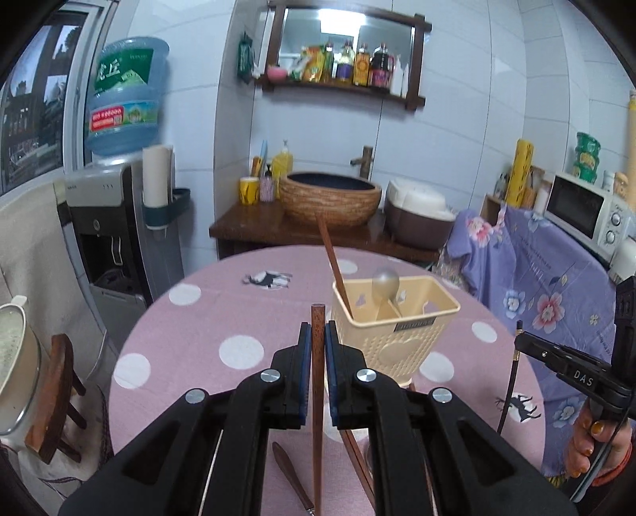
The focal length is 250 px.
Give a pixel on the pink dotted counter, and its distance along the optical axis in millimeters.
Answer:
(191, 349), 327 millimeters

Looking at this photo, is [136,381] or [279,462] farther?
[136,381]

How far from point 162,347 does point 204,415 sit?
344 millimetres

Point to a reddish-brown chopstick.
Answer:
(317, 397)

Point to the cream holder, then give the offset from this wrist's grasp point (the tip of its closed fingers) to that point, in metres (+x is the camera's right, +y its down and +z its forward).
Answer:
(398, 330), offset (0.080, 0.028, 0.098)

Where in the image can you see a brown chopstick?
(332, 261)

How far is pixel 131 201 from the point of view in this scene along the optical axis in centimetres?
50.1

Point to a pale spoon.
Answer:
[386, 283]

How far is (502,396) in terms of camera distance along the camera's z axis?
0.283 meters

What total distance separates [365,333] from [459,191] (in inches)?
48.17

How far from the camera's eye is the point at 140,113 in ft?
1.476

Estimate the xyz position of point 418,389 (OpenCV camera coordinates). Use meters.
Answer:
(0.151, 0.185, 0.310)

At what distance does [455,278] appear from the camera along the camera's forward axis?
0.792m

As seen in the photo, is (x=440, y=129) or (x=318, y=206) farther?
(x=440, y=129)

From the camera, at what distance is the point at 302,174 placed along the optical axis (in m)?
0.959

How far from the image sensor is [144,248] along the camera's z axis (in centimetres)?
60.6

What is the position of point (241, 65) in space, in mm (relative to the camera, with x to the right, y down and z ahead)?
(-271, -706, 603)

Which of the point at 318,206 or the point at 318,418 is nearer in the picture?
the point at 318,418

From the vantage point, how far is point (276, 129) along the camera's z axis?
98.5 cm

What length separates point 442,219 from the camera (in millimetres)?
678

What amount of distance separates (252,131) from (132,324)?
967mm

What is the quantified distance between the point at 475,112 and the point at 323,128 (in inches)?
31.76
